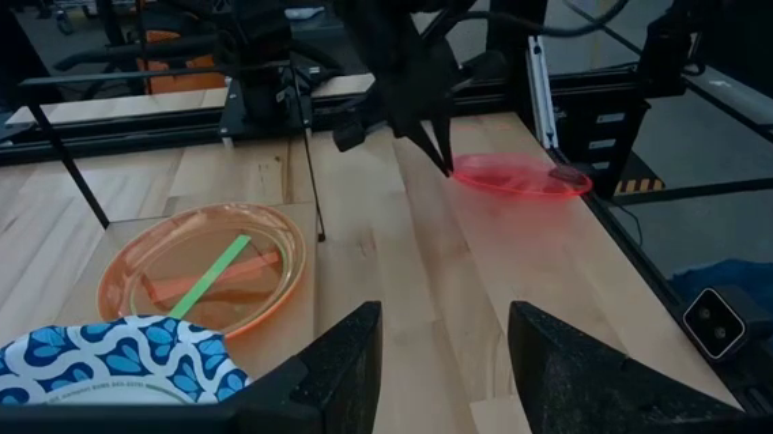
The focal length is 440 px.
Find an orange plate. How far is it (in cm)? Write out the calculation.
Pixel: (157, 267)
Opposite edges: (118, 254), (299, 278)
Size in pixels = √((299 - 118)² + (278 - 254)²) = 183 px
Actual size ≈ 15.4 cm
Depth = focal length × actual size / size in pixels = 440 × 15.4 / 183 = 37.0 cm
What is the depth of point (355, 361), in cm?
7.5
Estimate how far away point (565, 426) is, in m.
0.077
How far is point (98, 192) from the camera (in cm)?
53.5
